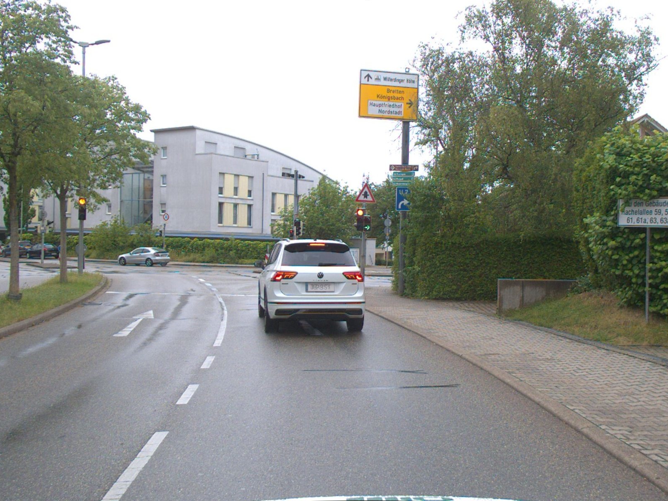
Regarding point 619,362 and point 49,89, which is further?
point 49,89

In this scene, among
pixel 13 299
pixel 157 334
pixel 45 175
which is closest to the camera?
pixel 157 334

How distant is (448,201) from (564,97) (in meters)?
4.27

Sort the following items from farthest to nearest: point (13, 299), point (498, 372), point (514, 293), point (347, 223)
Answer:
1. point (347, 223)
2. point (13, 299)
3. point (514, 293)
4. point (498, 372)

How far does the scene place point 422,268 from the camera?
799 inches

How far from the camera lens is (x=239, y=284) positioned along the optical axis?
28.5m

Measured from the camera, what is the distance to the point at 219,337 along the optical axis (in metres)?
11.9

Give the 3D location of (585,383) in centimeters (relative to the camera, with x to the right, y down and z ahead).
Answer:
(283, 143, 748)

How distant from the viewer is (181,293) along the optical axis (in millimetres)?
22162

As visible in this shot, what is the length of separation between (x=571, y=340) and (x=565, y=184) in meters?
7.89

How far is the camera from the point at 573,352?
9392 mm

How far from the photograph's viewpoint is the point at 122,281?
1087 inches

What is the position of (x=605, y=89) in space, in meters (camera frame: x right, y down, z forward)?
(7.03, -3.98, 17.17)

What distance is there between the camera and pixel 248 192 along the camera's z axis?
230 feet

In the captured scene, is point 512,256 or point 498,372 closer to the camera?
point 498,372

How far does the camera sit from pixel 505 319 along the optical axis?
13380mm

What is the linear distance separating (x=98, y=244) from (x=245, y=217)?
565 inches

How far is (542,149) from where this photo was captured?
18.0 metres

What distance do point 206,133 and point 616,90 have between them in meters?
56.2

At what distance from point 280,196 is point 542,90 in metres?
57.8

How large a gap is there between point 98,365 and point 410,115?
15312mm

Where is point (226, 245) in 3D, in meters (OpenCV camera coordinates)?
(-9.06, -0.39, 57.48)
